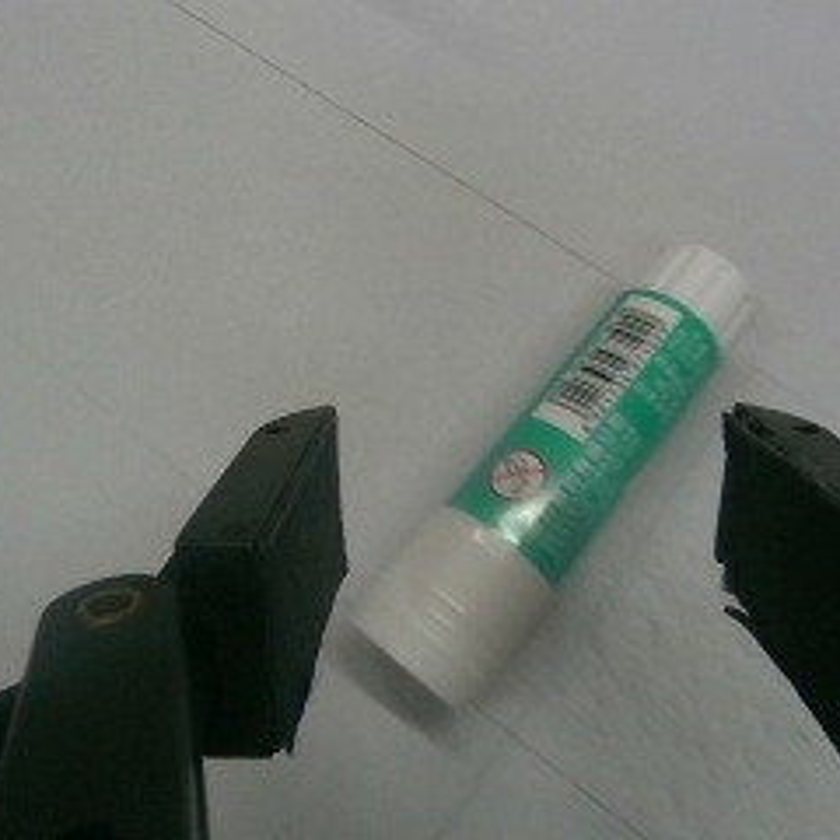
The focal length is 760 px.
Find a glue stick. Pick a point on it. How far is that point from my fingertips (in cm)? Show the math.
Where the fingertips would meet: at (524, 463), depth ≈ 11.2 cm
Glue stick: at (456, 603), depth ≈ 12.5 cm
Ahead = object depth - fingertip depth = 12.5 - 11.2 = 1.3 cm
Right of the fingertips ≈ -1.0 cm
Down from the fingertips ≈ 2.4 cm
Total distance = sqrt(ahead^2 + right^2 + down^2) = sqrt(1.3^2 + (-1.0)^2 + 2.4^2) = 2.9 cm
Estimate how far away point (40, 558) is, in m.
0.15
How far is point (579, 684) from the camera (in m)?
0.14
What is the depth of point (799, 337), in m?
0.17
